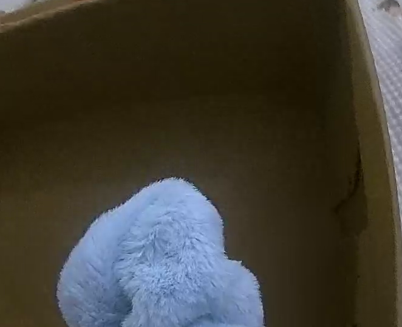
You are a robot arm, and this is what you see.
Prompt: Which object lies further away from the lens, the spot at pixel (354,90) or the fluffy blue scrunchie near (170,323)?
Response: Comparing the spot at pixel (354,90) with the fluffy blue scrunchie near (170,323), the object at greater depth is the spot at pixel (354,90).

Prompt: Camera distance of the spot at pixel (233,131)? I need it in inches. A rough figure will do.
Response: The spot at pixel (233,131) sits 9 in from the camera.

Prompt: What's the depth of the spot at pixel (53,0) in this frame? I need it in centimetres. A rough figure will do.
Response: In this image, the depth of the spot at pixel (53,0) is roughly 32 cm.

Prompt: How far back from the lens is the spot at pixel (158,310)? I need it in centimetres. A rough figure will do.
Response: The camera sees the spot at pixel (158,310) at a depth of 8 cm.

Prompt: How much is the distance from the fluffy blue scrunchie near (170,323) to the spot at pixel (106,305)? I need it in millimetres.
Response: The spot at pixel (106,305) lies at a distance from the fluffy blue scrunchie near (170,323) of about 18 mm.

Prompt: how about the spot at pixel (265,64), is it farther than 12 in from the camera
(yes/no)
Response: No

